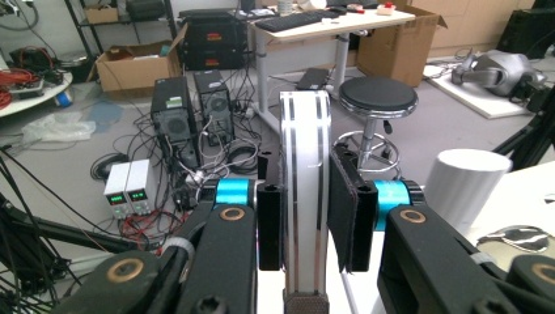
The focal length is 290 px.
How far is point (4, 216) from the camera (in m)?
0.775
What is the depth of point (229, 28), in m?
2.383
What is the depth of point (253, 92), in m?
2.194
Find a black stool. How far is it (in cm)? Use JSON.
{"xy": [378, 97], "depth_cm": 113.3}
